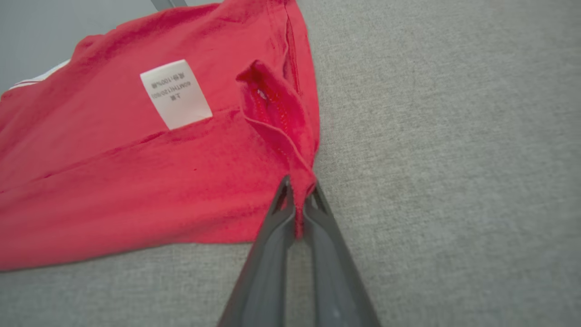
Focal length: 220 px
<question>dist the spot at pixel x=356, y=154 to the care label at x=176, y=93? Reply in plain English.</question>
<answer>As the crow flies, the spot at pixel x=356, y=154 to the care label at x=176, y=93 is 4.0 in.</answer>
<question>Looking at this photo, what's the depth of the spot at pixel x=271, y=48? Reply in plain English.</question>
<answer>Measured from the camera, the spot at pixel x=271, y=48 is 6.6 in away.</answer>
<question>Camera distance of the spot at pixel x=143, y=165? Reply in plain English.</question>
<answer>The camera is separated from the spot at pixel x=143, y=165 by 5.1 in.</answer>
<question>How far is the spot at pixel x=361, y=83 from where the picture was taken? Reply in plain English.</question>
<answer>Measured from the camera, the spot at pixel x=361, y=83 is 5.3 in away.</answer>
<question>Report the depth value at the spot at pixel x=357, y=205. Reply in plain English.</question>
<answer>The estimated depth of the spot at pixel x=357, y=205 from the camera is 3.9 in.</answer>
